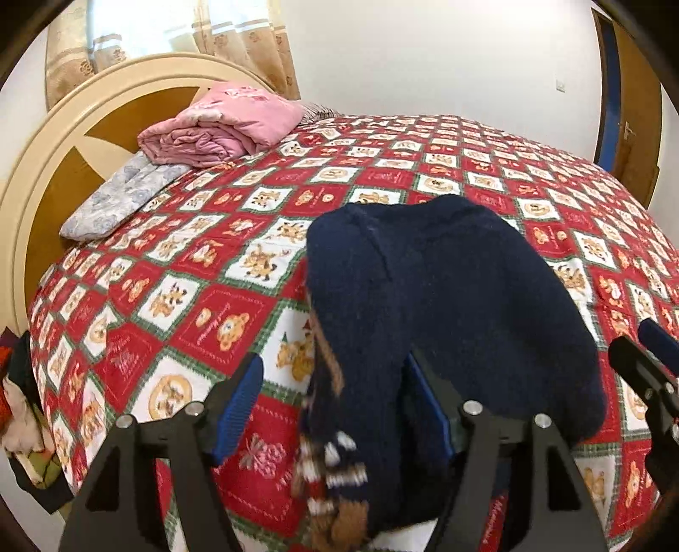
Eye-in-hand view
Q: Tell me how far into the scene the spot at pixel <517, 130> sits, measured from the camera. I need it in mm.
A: 1243 mm
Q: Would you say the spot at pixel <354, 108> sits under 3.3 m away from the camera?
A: yes
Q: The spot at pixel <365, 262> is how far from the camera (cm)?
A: 16.7 cm
